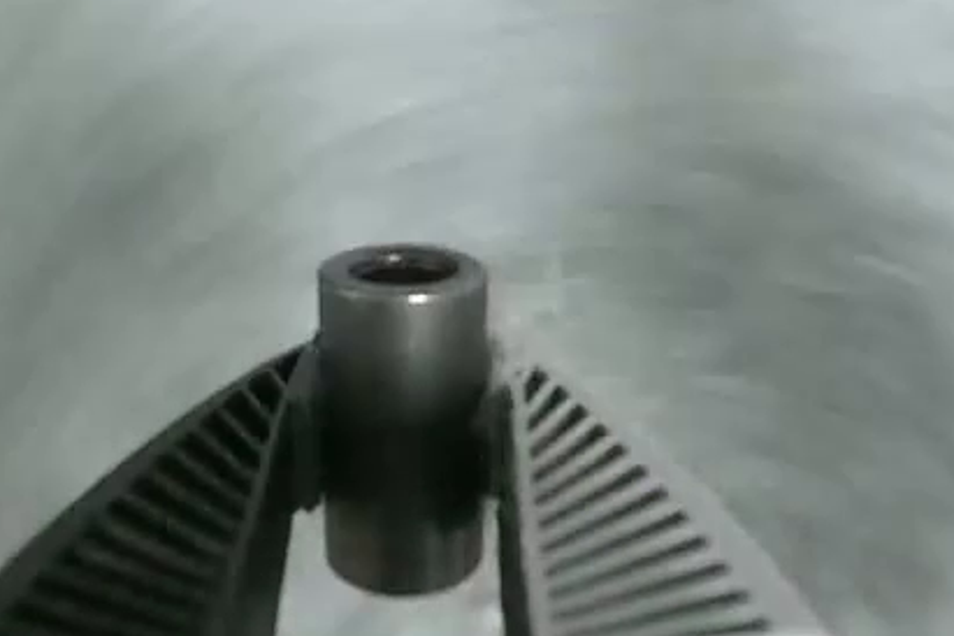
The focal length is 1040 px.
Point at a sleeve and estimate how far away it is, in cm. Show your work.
Location: (402, 449)
Endpoints: (394, 595), (408, 245)
Size in the image = sqrt((408 - 394)^2 + (595 - 245)^2) = 350 px
Real size: about 4.2 cm
Distance from the camera = focal length * real size / size in the image = 1040 * 4.2 / 350 = 12.5 cm
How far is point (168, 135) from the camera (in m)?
0.298
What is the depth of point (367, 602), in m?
0.247
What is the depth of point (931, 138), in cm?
26.8
